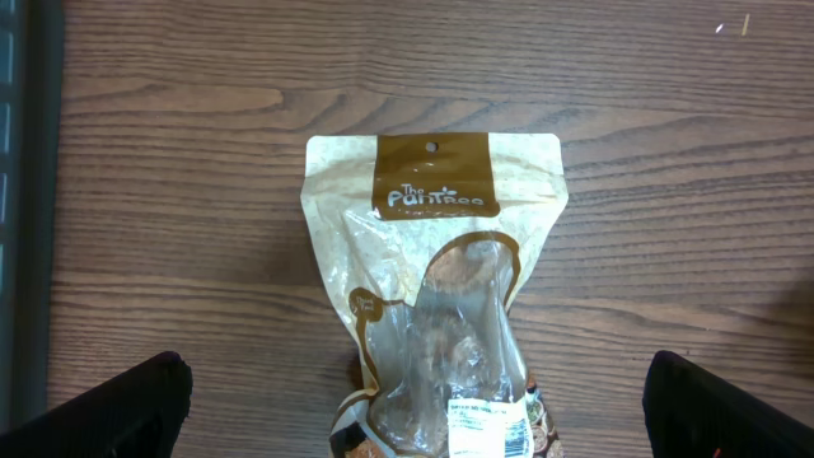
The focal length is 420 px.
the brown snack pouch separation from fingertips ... 6 inches
